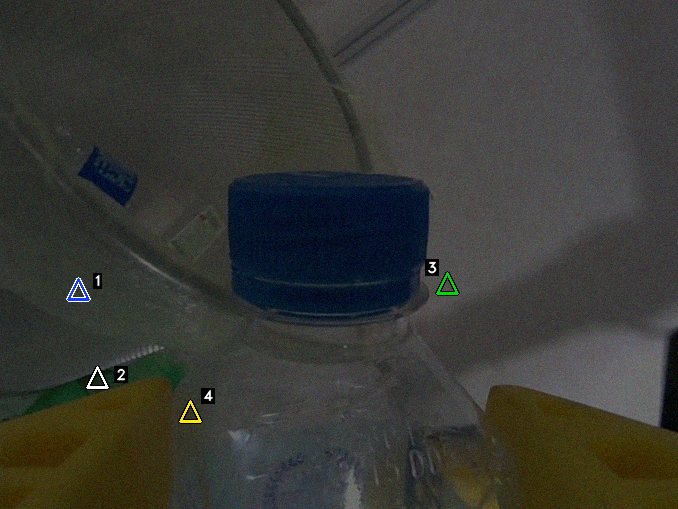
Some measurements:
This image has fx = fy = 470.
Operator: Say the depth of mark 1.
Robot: 16.4 centimeters.
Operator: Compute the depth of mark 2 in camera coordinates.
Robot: 35.0 centimeters.
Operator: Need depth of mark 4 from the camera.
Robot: 9.0 centimeters.
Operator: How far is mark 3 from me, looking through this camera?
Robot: 78.3 centimeters.
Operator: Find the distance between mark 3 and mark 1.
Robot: 67.8 centimeters.
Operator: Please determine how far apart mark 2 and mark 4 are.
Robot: 31.1 centimeters.
